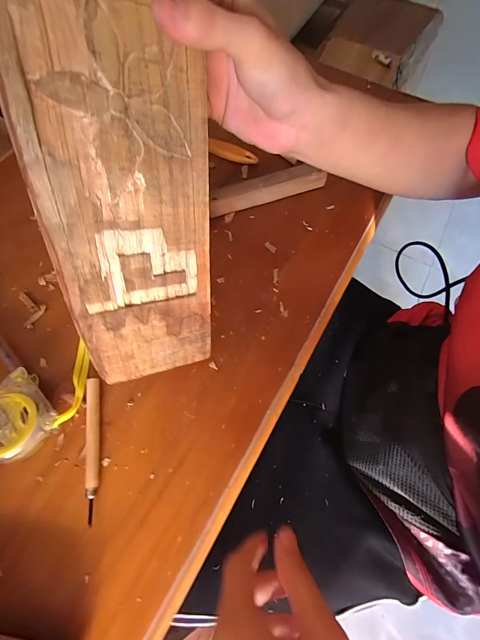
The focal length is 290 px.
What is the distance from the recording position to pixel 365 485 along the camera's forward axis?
0.345 m

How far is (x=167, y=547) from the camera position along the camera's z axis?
25.4cm

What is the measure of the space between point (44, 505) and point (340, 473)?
1.020ft

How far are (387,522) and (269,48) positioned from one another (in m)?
0.443

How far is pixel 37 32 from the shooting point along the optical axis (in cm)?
15.1

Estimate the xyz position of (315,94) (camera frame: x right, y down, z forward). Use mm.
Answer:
(56, -167, 217)

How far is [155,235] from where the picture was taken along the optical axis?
0.221 meters

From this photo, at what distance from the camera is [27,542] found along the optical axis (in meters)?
0.254

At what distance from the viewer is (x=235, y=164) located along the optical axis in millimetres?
415

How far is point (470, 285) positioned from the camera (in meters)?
0.291

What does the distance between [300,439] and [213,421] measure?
14.4 centimetres

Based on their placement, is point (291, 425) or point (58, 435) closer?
point (58, 435)

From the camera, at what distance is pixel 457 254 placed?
110.9 cm

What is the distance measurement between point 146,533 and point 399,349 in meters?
0.339

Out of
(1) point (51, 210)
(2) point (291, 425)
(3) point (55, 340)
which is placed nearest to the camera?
(1) point (51, 210)

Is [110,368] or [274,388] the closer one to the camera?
[110,368]

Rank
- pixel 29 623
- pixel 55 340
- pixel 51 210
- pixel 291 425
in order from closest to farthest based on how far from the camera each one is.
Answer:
pixel 51 210 → pixel 29 623 → pixel 55 340 → pixel 291 425

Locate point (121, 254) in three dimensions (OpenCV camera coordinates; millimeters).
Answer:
(-87, -49, 217)

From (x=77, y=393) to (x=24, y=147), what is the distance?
0.216 meters

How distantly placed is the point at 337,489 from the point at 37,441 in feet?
1.061

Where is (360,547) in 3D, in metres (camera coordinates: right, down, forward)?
(0.131, 0.248, 0.319)

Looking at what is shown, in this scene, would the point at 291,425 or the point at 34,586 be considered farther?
the point at 291,425

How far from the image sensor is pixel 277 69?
19.3 centimetres
